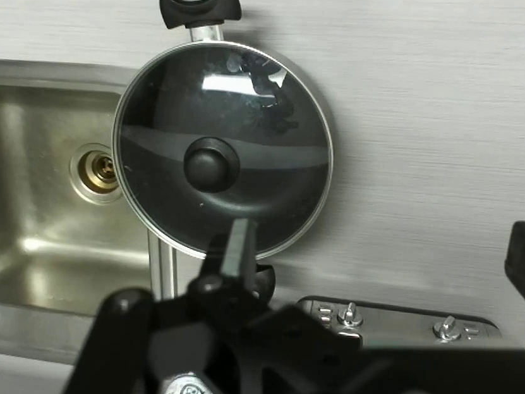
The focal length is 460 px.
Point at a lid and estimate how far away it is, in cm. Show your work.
Position in the image: (225, 150)
Endpoints: (114, 147), (331, 151)
Apparent size = √((331 − 114)² + (151 − 147)²) = 217 px
True size ≈ 23.7 cm
Distance from the camera = focal length × true size / apparent size = 460 × 23.7 / 217 = 50.2 cm
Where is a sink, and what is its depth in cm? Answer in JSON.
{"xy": [20, 329], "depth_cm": 76.3}
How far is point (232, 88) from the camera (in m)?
0.472
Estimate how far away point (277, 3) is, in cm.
53.6
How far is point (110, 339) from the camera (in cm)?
9.5
